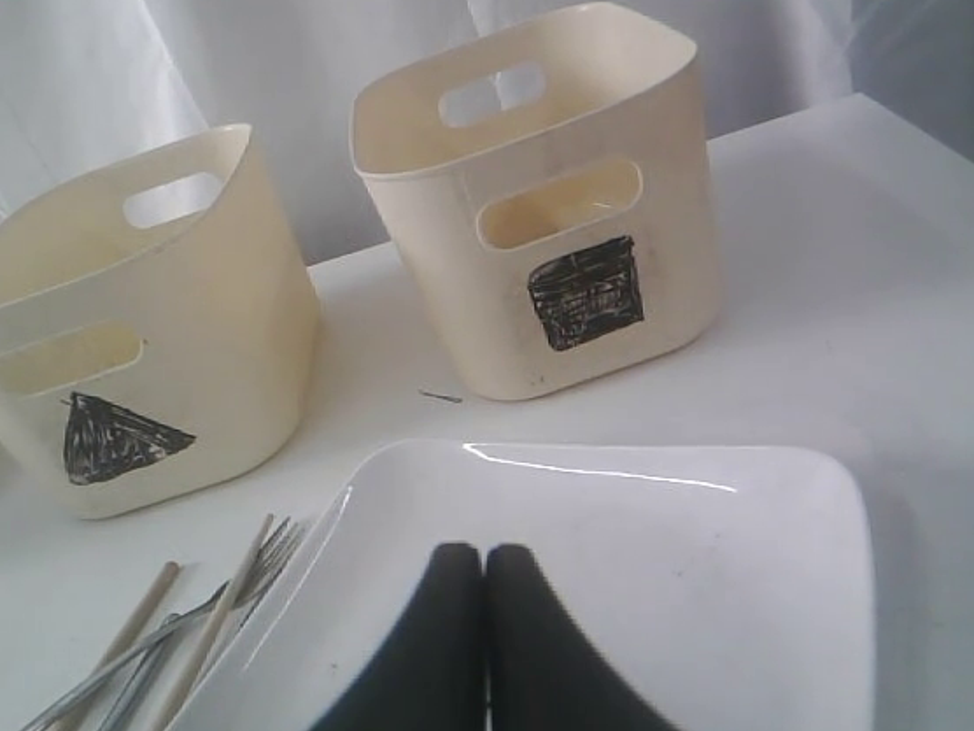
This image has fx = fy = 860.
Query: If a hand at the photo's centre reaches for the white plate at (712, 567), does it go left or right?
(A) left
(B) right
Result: B
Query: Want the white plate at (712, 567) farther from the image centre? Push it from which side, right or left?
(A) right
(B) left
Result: B
